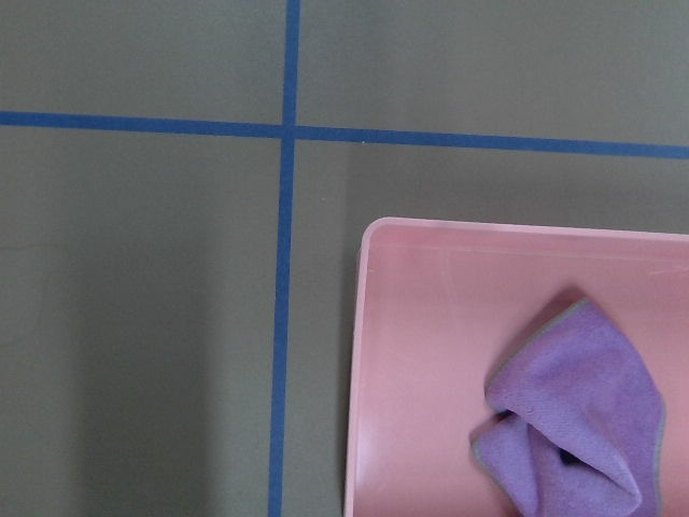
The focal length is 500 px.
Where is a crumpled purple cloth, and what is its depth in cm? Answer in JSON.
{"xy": [577, 415], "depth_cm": 32.2}
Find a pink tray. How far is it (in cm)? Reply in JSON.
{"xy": [409, 322], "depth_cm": 37.5}
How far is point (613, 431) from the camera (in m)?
0.354
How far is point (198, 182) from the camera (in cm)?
36.5
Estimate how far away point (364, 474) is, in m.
0.371
